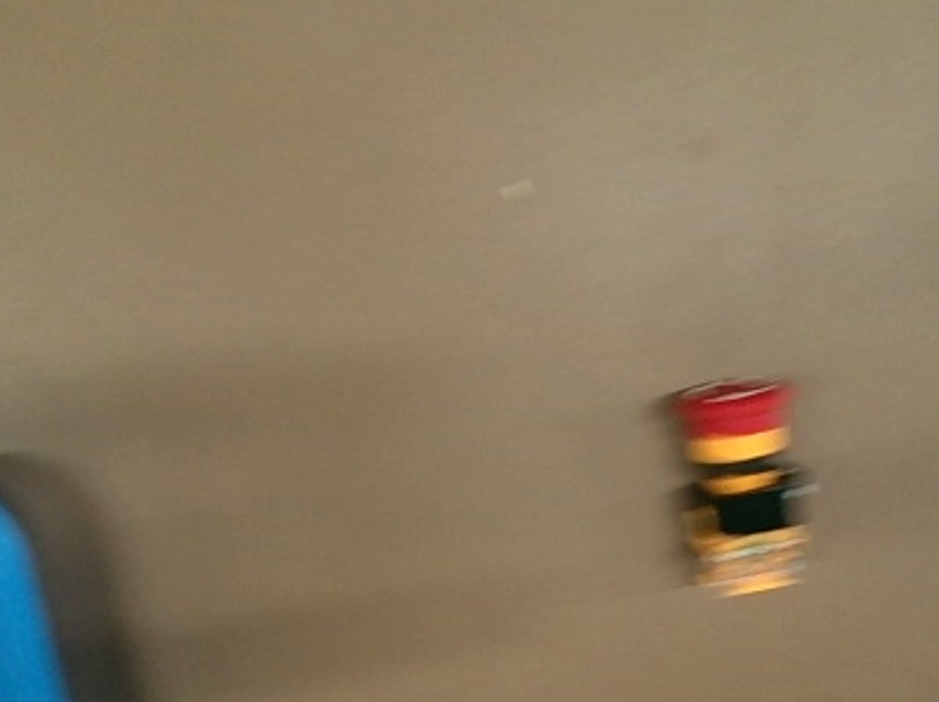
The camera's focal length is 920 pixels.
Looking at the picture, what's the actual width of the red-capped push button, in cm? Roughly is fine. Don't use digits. five centimetres
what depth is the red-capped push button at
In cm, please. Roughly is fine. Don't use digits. thirty-four centimetres
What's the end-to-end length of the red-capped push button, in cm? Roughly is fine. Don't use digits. eight centimetres
